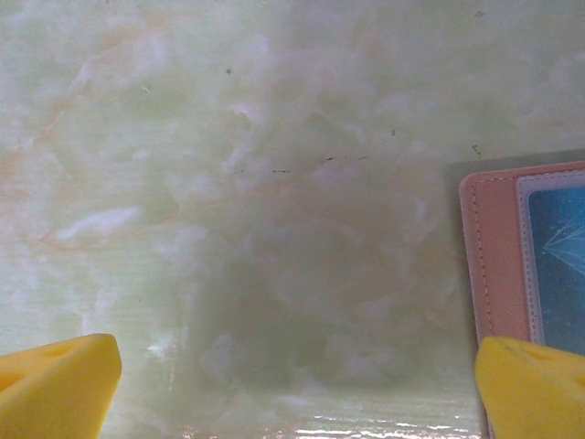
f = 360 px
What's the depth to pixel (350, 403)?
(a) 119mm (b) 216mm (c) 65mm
a
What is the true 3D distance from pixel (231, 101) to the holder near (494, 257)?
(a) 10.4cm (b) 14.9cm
a
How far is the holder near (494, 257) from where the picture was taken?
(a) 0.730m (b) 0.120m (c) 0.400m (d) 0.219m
b
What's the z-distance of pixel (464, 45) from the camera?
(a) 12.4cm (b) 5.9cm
a
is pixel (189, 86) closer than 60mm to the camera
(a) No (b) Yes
a
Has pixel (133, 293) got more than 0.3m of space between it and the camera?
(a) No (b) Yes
a
